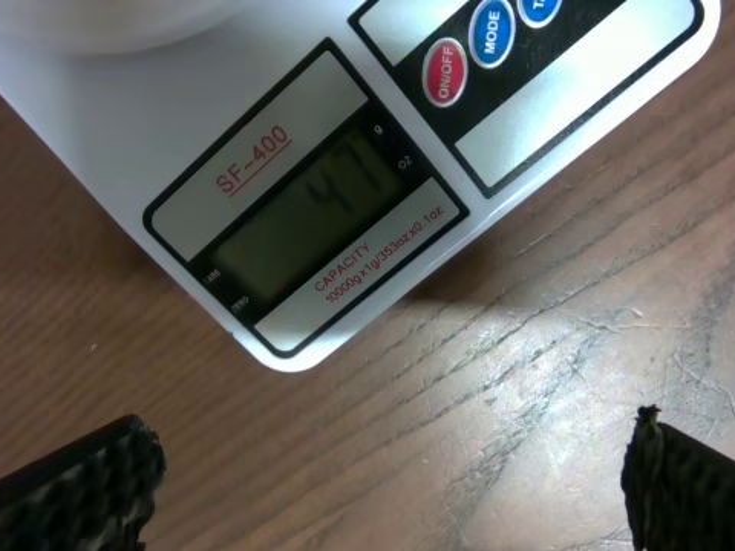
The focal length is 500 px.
Q: Can you see whether the surface at column 501, row 432 or the surface at column 356, row 167 is farther from the camera?
A: surface at column 501, row 432
Q: Along the viewing direction, how far away is the surface at column 544, row 498 (m)? Just the number.
A: 0.162
Q: What's the depth of the surface at column 377, row 440 in this frame (m)? Just the number.
A: 0.164
Q: Estimate the real-world distance between the surface at column 377, row 440 and the surface at column 458, row 394. I need it in m. Just the number.
A: 0.031
Q: Tell me the distance from the viewpoint to the surface at column 254, row 484. I need it in m. Just the number.
A: 0.171
Q: Give me the depth of the surface at column 458, row 394. I need it in m. Just the number.
A: 0.157
